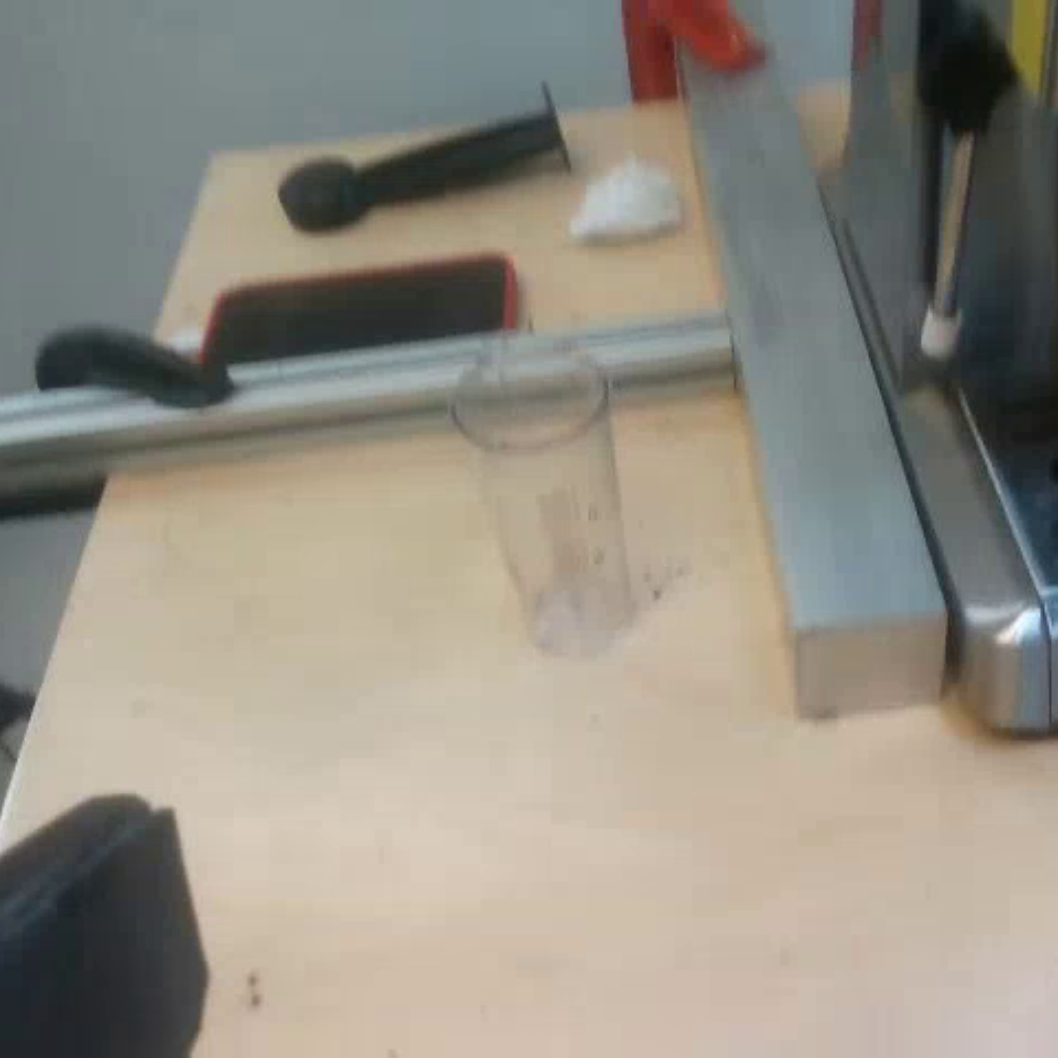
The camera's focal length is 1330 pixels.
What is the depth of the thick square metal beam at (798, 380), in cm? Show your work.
True size ≈ 5.0 cm
Opposite edges: (743, 391), (871, 367)
Apparent size = √((871 − 743)² + (391 − 367)²) = 130 px
Distance = focal length × true size ÷ apparent size = 1330 × 5.0 ÷ 130 = 51.2 cm
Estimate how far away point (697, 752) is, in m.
0.460
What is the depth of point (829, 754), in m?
0.454
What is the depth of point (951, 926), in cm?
40.7
